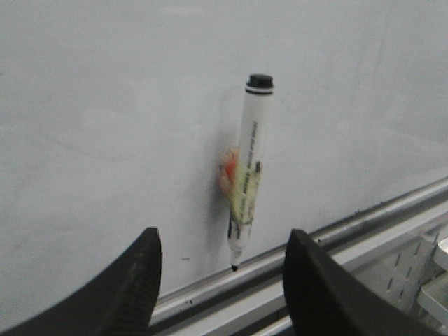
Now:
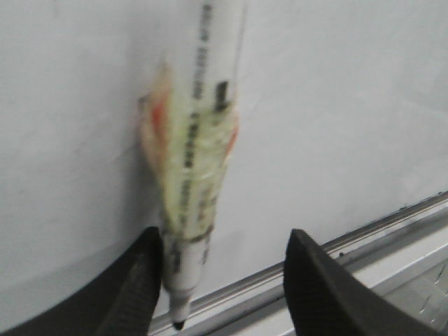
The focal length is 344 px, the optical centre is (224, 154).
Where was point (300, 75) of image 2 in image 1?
[289, 146]
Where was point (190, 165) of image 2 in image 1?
[245, 192]
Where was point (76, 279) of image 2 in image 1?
[184, 251]
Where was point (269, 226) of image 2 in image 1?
[276, 224]
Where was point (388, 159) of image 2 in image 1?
[342, 183]
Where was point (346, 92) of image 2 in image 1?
[313, 151]
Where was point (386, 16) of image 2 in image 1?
[331, 114]
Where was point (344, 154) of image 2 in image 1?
[315, 182]
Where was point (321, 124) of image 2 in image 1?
[301, 168]
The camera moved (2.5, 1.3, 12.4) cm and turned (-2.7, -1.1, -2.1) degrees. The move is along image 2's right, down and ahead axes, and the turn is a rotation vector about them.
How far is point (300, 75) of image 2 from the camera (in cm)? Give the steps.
Same point in image 1: (289, 146)
Lens distortion: small
With the camera's turn undone = (289, 146) rotated by (2.7, 1.1, 2.1) degrees = (297, 132)
Disparity in y = 132 - 75 = 57 px
Pixels from centre = 132 - 154 = -22 px
Depth = (focal length * move down - pixels from centre * move ahead) / disparity = (344 * 1.3 - (-22) * 12.4) / 57 = (447.2 - (-272.8)) / 57 = 720 / 57 = 12.6 cm
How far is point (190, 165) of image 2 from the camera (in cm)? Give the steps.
Same point in image 1: (245, 192)
Lens distortion: small
With the camera's turn undone = (245, 192) rotated by (2.7, 1.1, 2.1) degrees = (250, 177)
Disparity in x = 250 - 190 = 60 px
Pixels from centre = 250 - 224 = 26 px
Depth = (focal length * move right - pixels from centre * move ahead) / disparity = (344 * 2.5 - 26 * 12.4) / 60 = (860 - 322.4) / 60 = 537.6 / 60 = 9.0 cm
